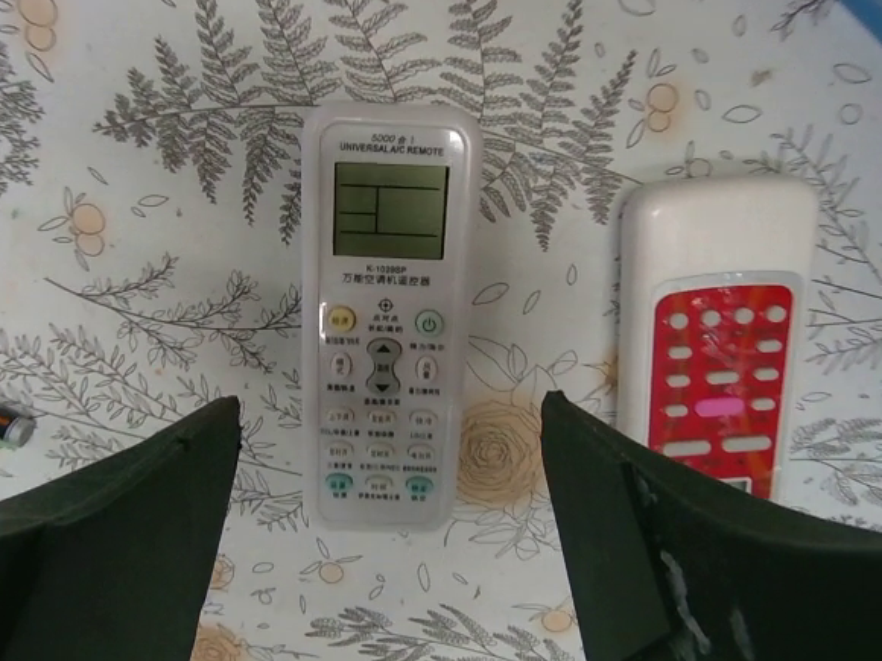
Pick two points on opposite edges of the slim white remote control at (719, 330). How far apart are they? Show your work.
True size ≈ 5.2 cm
Edge pixels: (622, 318), (799, 340)
Apparent size = √((799 − 622)² + (340 − 318)²) = 178 px
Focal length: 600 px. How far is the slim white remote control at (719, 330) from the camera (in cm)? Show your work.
Depth = focal length × true size / apparent size = 600 × 5.2 / 178 = 17.5 cm
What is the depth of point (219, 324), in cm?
19.5
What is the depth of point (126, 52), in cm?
17.1
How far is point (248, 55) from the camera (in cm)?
17.1
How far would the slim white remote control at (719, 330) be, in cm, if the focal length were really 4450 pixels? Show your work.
Depth = focal length × true size / apparent size = 4450 × 5.2 / 178 = 130.0 cm
